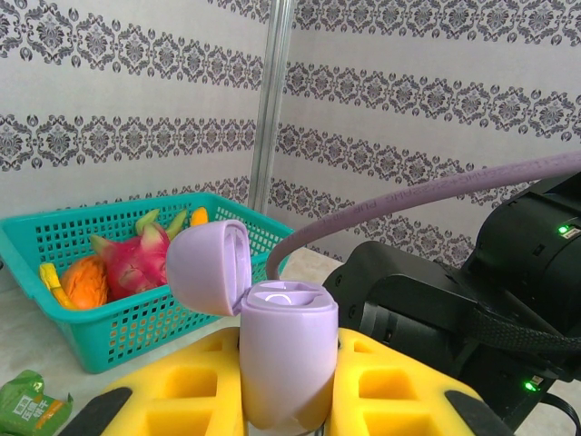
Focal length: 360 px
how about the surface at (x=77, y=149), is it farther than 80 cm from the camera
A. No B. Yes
A.
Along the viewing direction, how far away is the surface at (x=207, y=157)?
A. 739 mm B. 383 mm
A.
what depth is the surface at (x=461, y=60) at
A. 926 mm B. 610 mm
B.
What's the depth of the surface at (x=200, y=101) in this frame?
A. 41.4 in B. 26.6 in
B.
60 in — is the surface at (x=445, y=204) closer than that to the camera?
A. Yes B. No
A.
